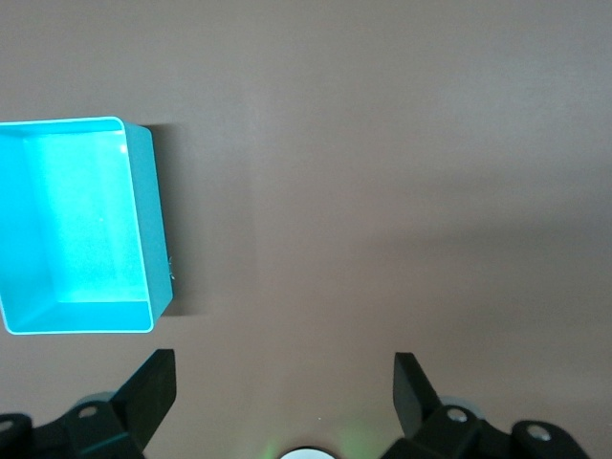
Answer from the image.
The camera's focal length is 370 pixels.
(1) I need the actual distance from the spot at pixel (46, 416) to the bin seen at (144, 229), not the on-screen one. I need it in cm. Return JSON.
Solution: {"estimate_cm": 49.1}
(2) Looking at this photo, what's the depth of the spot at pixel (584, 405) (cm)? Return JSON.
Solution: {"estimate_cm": 67.9}
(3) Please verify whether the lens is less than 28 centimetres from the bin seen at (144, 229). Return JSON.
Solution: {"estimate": false}
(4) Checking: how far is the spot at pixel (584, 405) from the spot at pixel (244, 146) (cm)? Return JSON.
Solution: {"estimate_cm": 77.1}
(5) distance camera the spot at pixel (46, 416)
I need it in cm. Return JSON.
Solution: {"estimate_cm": 73.5}
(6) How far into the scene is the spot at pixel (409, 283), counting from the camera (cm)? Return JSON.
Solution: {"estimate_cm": 64.2}
